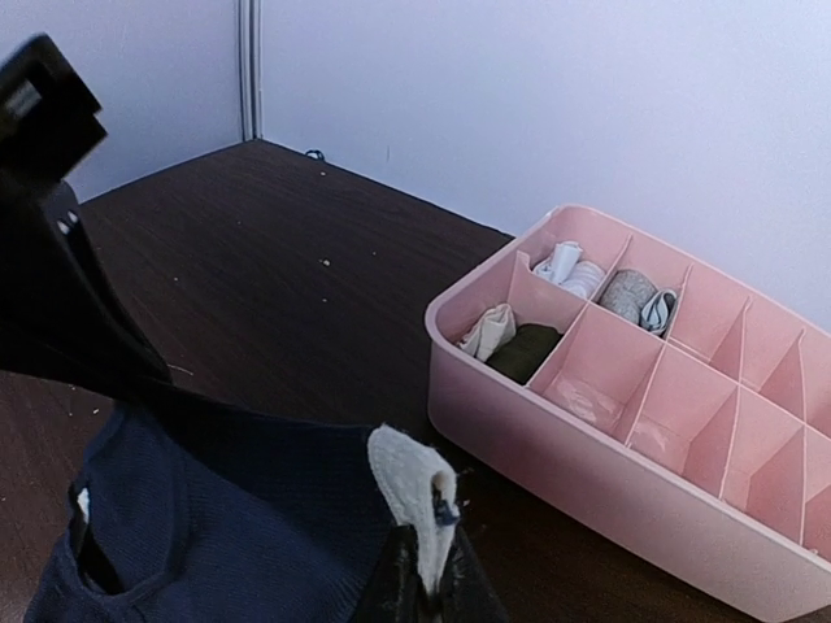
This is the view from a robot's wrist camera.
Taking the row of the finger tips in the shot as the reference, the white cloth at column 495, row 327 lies above it.
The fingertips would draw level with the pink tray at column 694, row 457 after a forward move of 11.9 cm.
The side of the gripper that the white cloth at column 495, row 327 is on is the right.
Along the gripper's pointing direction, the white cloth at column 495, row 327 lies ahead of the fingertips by 17.3 cm.
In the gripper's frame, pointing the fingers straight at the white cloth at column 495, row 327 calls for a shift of 4.2 cm right and 2.8 cm down.
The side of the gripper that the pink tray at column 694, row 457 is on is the right.
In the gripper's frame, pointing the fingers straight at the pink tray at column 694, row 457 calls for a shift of 17.7 cm right and 9.9 cm down.
